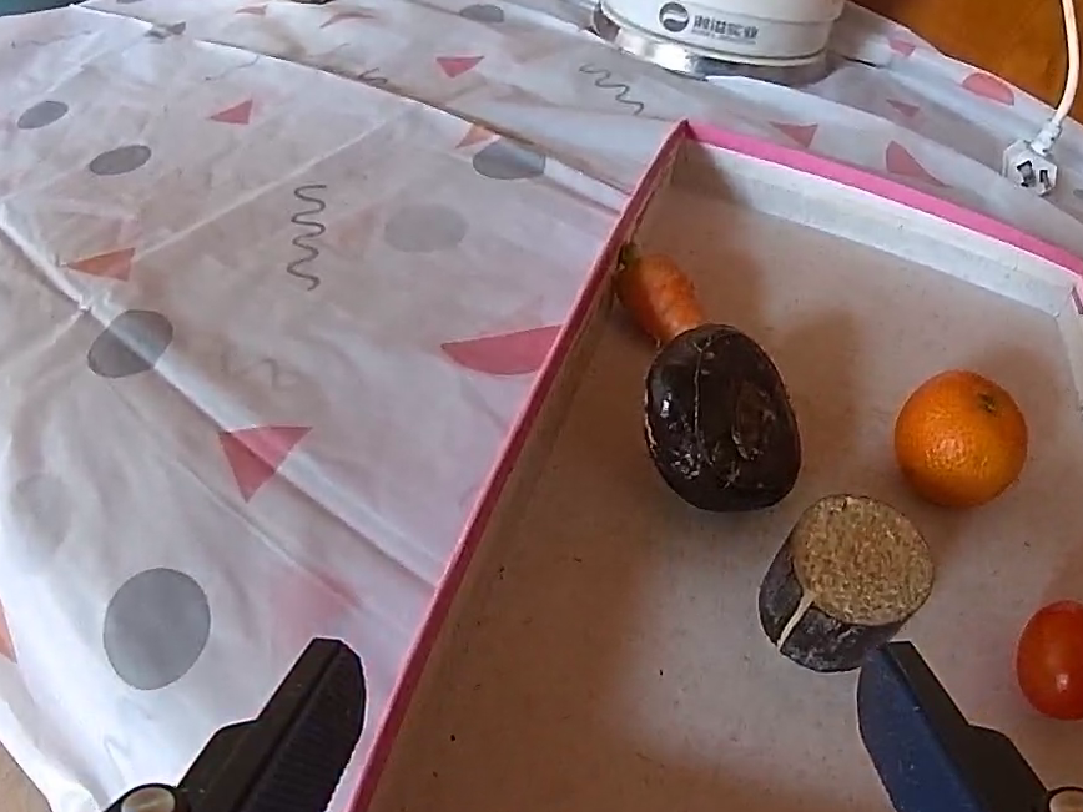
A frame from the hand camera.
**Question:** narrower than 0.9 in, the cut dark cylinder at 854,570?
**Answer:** No.

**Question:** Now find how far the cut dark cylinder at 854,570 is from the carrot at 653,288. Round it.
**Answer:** 4 in.

